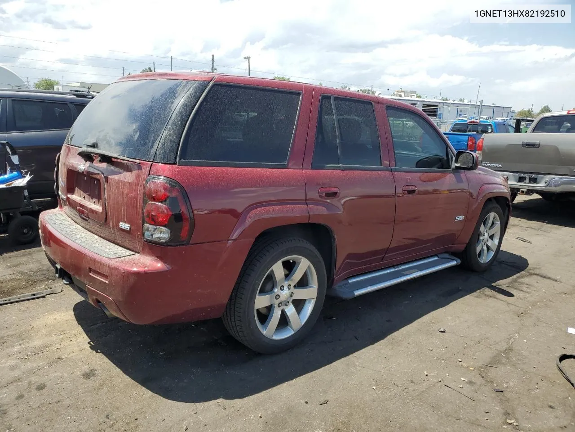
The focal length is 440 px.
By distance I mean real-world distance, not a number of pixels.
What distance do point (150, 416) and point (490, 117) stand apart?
40.0m

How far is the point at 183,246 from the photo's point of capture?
2531mm

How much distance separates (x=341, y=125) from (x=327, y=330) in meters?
1.66

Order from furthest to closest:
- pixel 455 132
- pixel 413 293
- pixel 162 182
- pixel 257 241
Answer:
pixel 455 132 > pixel 413 293 > pixel 257 241 > pixel 162 182

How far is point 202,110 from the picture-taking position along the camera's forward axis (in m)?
2.71

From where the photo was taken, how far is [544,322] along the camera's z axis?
393 centimetres

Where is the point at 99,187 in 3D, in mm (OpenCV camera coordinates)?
(-1257, -187, 2932)

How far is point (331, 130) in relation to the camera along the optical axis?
11.1 feet

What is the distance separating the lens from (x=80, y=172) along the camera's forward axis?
313cm

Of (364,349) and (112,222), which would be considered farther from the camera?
(364,349)

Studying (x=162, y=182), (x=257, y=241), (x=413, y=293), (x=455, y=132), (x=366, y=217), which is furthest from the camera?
(x=455, y=132)

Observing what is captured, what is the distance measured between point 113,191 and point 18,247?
11.5ft

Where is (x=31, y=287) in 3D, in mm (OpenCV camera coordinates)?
(-2431, 680, 4168)

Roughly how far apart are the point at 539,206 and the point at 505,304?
6.60m

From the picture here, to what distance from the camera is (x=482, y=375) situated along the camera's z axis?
9.98 ft

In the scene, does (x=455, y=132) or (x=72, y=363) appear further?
(x=455, y=132)

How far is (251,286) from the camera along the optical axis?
9.43 feet

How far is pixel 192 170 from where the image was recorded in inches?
102

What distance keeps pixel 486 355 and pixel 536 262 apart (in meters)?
2.98

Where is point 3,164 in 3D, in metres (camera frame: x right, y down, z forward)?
(-3.80, -0.68, 5.88)

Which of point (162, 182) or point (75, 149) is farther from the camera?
point (75, 149)

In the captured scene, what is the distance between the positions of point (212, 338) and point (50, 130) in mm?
4556

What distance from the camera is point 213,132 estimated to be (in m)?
2.74
